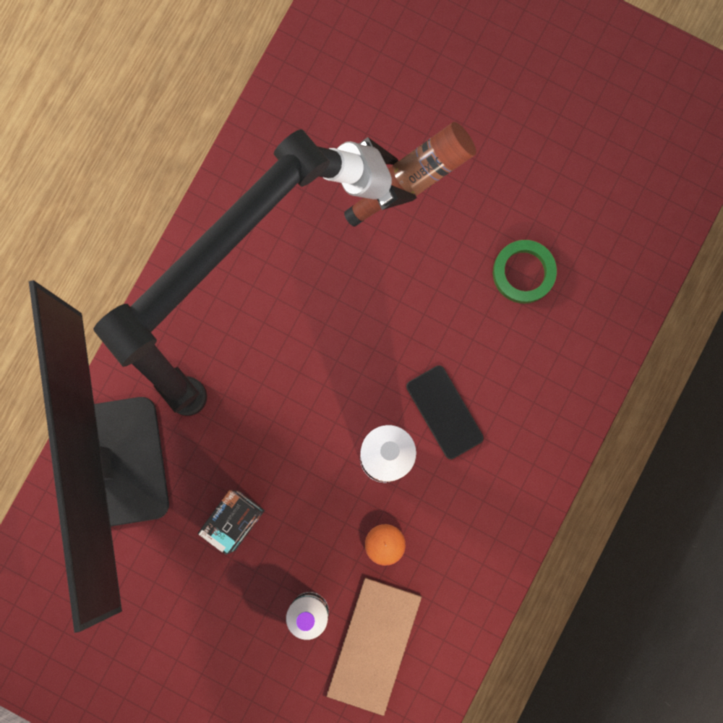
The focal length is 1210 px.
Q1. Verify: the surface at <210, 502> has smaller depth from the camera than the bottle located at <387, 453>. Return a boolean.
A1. false

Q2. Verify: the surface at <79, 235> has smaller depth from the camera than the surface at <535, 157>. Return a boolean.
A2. false

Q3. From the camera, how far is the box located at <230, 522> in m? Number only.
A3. 1.98

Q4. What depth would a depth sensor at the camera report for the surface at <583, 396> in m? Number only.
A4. 2.17

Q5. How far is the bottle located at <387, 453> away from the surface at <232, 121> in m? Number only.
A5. 0.75

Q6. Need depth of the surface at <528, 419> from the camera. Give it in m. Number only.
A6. 2.17

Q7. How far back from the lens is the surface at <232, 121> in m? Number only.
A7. 2.23

